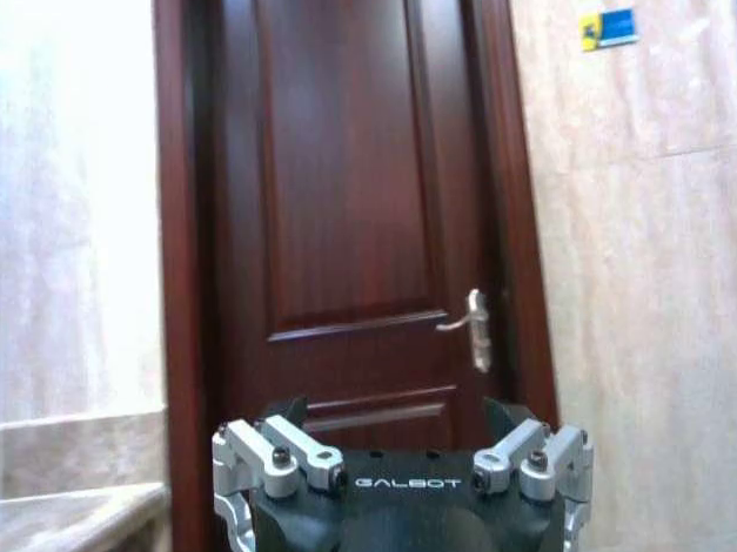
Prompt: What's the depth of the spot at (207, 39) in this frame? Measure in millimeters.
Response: 1041 mm, roughly.

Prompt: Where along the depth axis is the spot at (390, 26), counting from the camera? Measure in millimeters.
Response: 1009 mm.

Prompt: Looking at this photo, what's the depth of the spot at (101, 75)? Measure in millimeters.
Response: Close to 969 mm.

